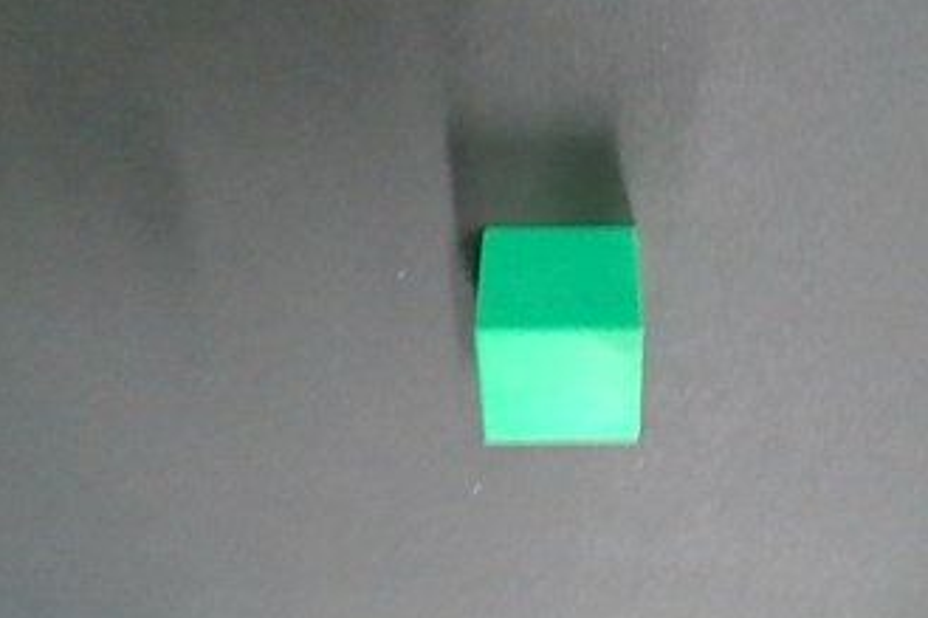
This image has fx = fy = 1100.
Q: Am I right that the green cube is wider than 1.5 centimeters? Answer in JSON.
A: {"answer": true}
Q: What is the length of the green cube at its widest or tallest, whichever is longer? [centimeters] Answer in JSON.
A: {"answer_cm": 4.8}
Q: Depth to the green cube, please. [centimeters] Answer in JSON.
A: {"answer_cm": 22.9}
